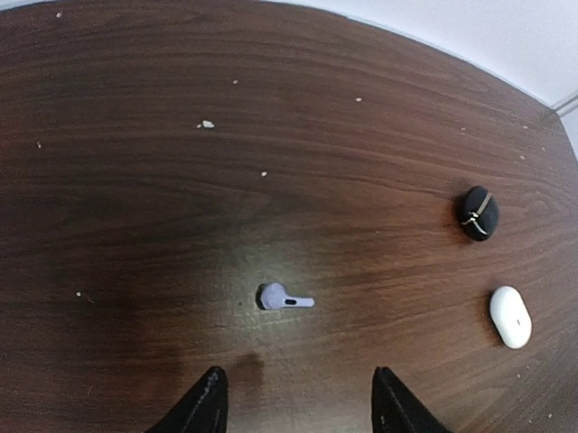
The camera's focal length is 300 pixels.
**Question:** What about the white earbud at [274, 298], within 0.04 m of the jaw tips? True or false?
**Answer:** False.

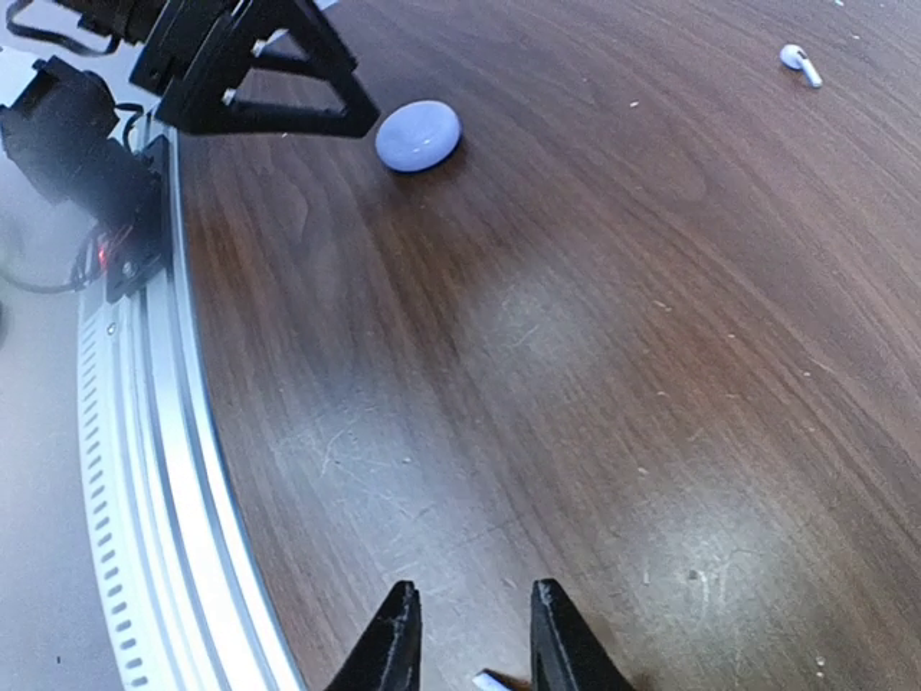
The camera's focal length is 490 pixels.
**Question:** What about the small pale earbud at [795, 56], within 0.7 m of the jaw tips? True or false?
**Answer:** True.

